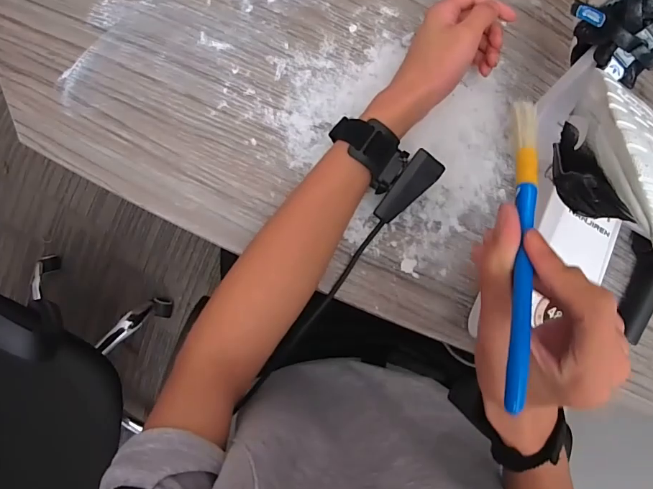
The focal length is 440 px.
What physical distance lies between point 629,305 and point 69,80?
66.2 cm

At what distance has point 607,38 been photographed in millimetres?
269

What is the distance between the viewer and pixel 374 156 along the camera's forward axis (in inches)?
13.27

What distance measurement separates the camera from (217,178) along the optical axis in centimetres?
38.3

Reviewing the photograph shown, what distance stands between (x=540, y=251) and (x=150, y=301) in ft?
3.46

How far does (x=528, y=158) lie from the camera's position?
8.43 inches

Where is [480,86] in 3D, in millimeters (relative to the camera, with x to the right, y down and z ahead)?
(154, -163, 412)

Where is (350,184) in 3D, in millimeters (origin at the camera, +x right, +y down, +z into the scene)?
(18, -46, 342)

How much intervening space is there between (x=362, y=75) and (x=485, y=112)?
131mm

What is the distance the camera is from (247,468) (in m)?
0.25

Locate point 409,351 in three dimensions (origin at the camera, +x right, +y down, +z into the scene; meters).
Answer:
(0.111, 0.145, 0.580)

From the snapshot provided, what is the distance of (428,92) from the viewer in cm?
32.8

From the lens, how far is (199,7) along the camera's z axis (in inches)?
14.92

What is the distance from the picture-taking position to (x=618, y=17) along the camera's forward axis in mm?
259

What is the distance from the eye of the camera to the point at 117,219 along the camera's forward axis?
3.716 ft

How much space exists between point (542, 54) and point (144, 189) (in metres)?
0.44

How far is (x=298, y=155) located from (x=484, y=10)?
21.3 cm
